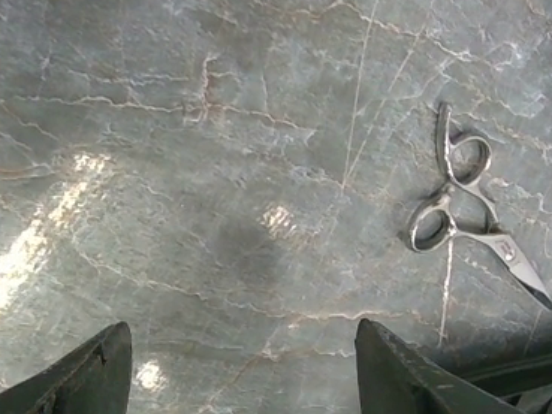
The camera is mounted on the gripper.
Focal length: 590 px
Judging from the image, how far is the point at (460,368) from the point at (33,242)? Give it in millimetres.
244

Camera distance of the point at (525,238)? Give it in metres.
0.31

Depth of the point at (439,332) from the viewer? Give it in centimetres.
31

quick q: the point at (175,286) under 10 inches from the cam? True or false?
True

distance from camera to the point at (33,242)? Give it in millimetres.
182

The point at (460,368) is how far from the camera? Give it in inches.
13

